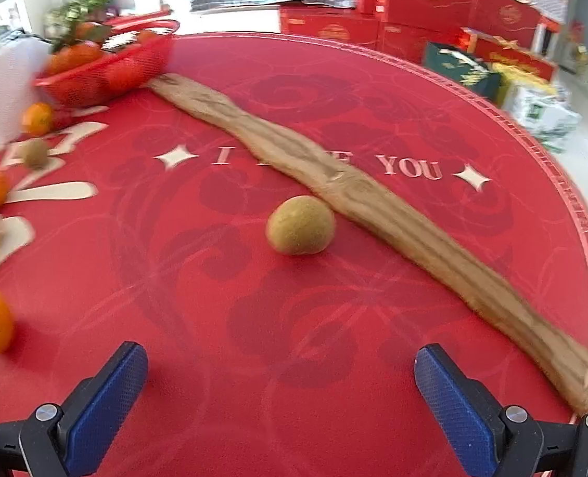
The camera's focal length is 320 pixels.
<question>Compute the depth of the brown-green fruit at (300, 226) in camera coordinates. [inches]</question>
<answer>4.9 inches.</answer>
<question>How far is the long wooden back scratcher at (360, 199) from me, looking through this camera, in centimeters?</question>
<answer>15.4 centimeters.</answer>
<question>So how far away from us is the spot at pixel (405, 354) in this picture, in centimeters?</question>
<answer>11.3 centimeters.</answer>
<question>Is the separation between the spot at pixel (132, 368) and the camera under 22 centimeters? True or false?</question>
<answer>True.</answer>
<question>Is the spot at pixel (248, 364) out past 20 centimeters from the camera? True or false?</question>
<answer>False.</answer>
